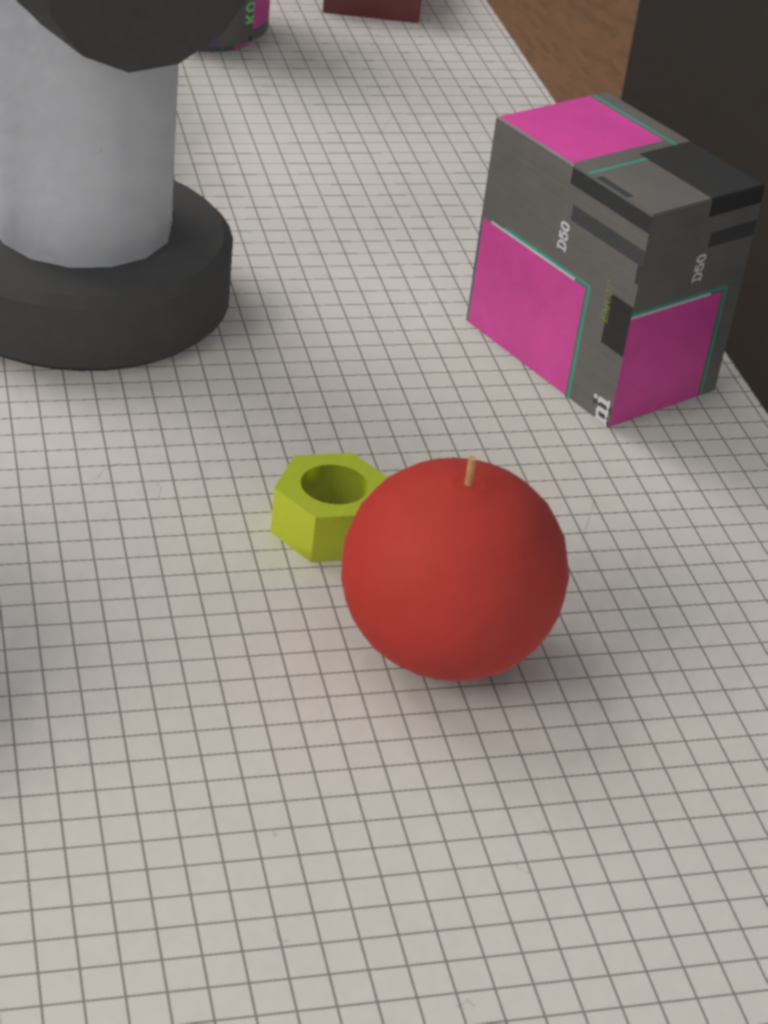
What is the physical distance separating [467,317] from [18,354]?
0.197 meters

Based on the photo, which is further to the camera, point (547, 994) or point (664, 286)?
point (664, 286)

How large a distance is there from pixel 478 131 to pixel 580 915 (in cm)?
53.6

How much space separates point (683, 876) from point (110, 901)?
0.172 m

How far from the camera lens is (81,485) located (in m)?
0.706

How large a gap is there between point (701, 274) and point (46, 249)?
262 mm

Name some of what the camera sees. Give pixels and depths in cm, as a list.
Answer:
- box (610, 255): 74.3 cm

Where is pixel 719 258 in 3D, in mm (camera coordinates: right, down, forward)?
(134, -101, 758)

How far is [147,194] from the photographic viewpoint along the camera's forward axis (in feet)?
2.493

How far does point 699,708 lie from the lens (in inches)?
25.23

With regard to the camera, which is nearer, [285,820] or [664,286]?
[285,820]

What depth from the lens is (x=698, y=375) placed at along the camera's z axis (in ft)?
2.602

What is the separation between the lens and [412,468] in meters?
0.624

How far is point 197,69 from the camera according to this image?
3.340 ft

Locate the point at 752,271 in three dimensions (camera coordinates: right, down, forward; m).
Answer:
(0.251, -0.164, 1.298)

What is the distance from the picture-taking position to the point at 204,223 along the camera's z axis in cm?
80.6

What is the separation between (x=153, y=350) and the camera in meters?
0.770

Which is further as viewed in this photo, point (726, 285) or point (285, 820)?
point (726, 285)
